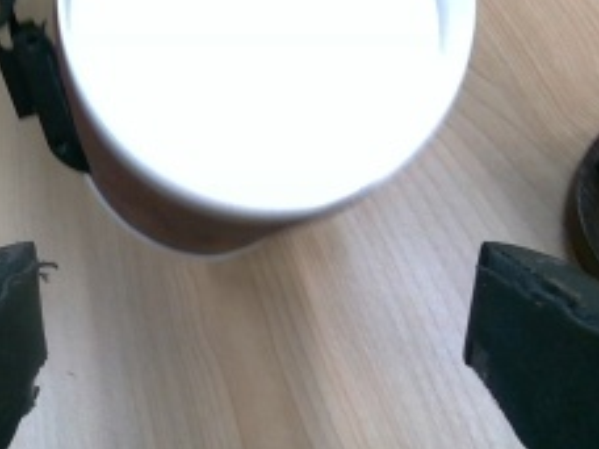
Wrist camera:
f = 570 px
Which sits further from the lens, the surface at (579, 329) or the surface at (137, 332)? the surface at (137, 332)
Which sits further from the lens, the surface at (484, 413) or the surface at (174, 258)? the surface at (174, 258)
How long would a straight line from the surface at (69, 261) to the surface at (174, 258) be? 4.4 centimetres
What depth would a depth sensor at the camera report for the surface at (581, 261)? 20.5 centimetres
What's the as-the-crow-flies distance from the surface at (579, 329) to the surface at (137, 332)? 15.9 centimetres
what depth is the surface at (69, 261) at 21.9 centimetres
